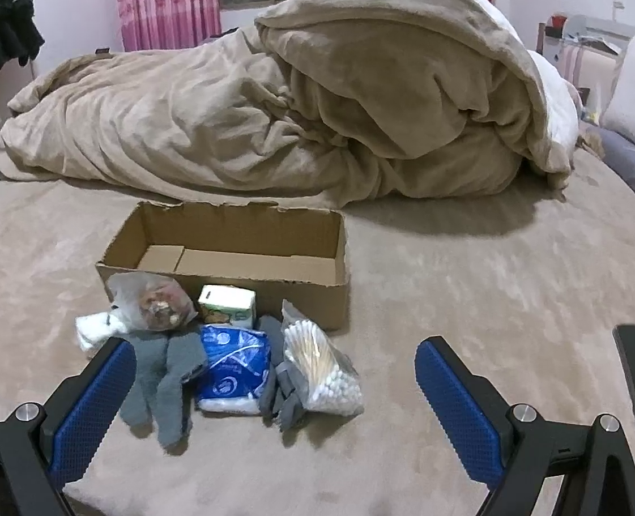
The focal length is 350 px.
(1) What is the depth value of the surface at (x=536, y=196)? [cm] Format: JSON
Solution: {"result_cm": 60.7}
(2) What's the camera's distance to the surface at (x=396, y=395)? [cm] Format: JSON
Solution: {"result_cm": 29.3}
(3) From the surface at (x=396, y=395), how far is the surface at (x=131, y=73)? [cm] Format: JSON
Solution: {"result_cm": 83.5}
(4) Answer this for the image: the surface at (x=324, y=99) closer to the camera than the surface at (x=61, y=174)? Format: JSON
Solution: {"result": true}
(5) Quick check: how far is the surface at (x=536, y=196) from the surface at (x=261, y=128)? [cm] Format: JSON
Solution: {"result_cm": 55.1}
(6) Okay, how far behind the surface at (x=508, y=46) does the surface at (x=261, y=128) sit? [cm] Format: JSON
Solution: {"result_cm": 14.5}
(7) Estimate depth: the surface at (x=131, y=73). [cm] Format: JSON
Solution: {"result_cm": 65.5}
